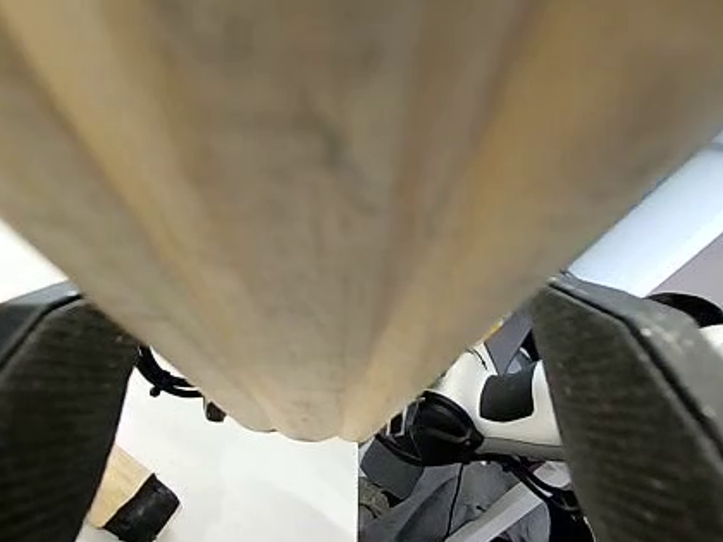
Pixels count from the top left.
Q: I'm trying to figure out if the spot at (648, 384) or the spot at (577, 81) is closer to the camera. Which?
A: spot at (577, 81)
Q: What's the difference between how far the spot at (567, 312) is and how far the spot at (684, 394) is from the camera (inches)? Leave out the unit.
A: 0.8
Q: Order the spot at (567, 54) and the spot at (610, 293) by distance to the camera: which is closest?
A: spot at (567, 54)
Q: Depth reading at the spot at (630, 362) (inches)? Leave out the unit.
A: 2.6
